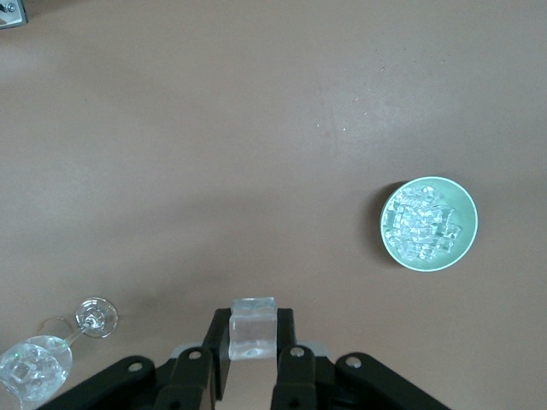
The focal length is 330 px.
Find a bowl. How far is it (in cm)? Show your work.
Location: (427, 225)
Edges: (383, 242), (474, 206)
Span in pixels = √((474 - 383)² + (242 - 206)²) = 98 px
Real span ≈ 13.3 cm
Depth = focal length · real span / span in pixels = 330 · 13.3 / 98 = 44.8 cm
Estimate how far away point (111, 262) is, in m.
0.53
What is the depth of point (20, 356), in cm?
39.0
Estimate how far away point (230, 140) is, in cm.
49.9
